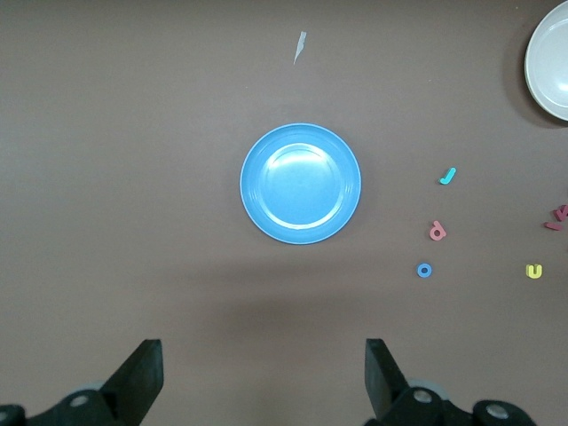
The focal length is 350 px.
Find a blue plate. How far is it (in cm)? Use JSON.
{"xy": [300, 175], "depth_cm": 58.2}
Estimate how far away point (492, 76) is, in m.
0.573
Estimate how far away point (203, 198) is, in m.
0.589
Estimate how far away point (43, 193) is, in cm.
58.5
